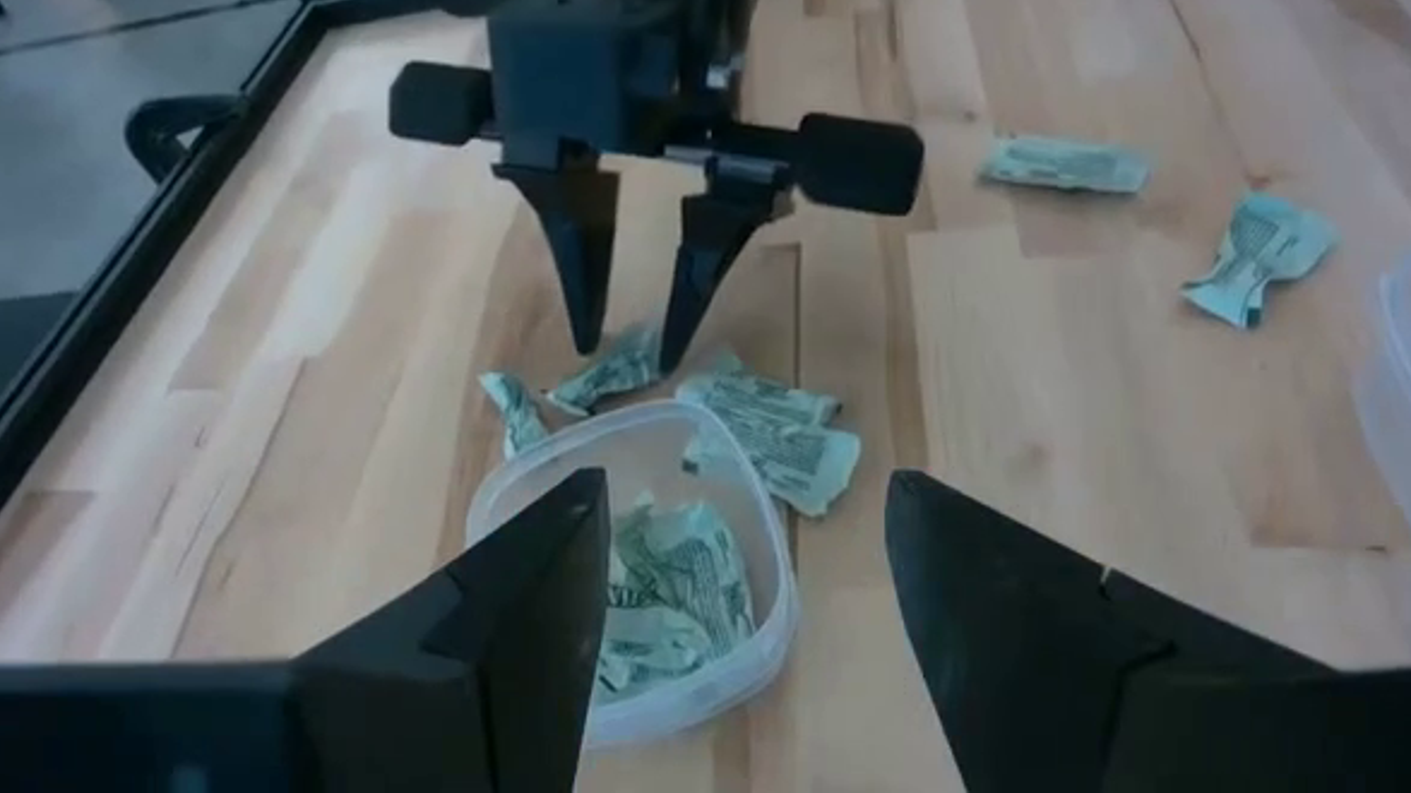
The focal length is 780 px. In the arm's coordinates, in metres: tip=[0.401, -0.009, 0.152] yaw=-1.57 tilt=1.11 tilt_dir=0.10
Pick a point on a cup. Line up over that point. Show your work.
Cup: pixel (652, 565)
Spot straight below the gripper: (820, 788)
Gap right in the image ≈ -0.042 m
Gap up in the image ≈ 0.055 m
Image right, in the arm's axes = (cos(yaw), sin(yaw)) = (cos(-1.57), sin(-1.57)) = (0.001, -1.000)
Image up, in the arm's axes = (-sin(yaw), cos(yaw)) = (1.000, 0.001)
Move = gap right × image right + gap up × image up = -0.042 × (0.001, -1.000) + 0.055 × (1.000, 0.001) = (0.055, 0.042) m
Goal = tip + move = (0.401, -0.009) + (0.055, 0.042) = (0.456, 0.033) m
Distance to move = √(0.055² + 0.042²) = 0.069 m
Lined up to begin with (within 0.02 m)? 0.069 ≥ 0.02, so no
